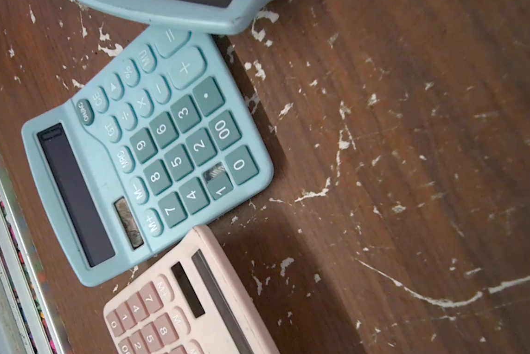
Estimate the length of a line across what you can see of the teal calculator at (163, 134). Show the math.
True size: about 14.7 cm
Edge pixels: (41, 200), (240, 93)
Size in pixels = sqrt((240 - 41)^2 + (200 - 93)^2) = 226 px
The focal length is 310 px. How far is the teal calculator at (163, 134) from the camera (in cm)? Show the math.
Depth = focal length * true size / size in pixels = 310 * 14.7 / 226 = 20.2 cm
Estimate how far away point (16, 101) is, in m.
0.288
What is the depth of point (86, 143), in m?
0.213
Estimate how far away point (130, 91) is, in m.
0.202
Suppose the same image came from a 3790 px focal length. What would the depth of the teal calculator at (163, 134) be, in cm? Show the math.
Depth = focal length * true size / size in pixels = 3790 * 14.7 / 226 = 246.5 cm
